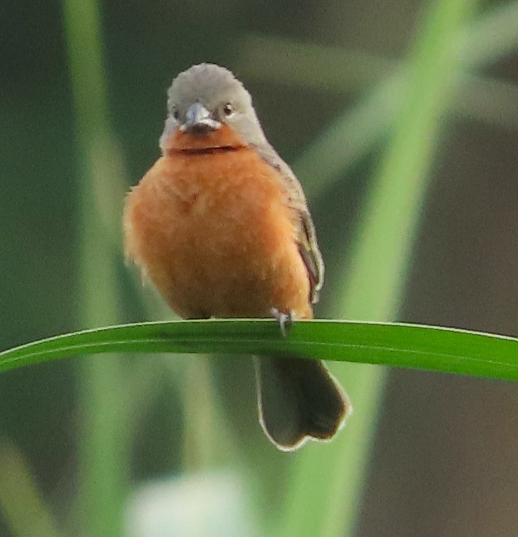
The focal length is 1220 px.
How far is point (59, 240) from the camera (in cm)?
36.9
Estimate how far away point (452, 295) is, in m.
0.37
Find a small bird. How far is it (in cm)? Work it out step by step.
Location: (233, 240)
Edge pixels: (174, 79), (306, 439)
Size in the image = sqrt((306 - 174)^2 + (439 - 79)^2) = 383 px
Physical size: about 9.0 cm
Depth = focal length * physical size / size in the image = 1220 * 9.0 / 383 = 28.7 cm
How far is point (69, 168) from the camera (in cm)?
36.7
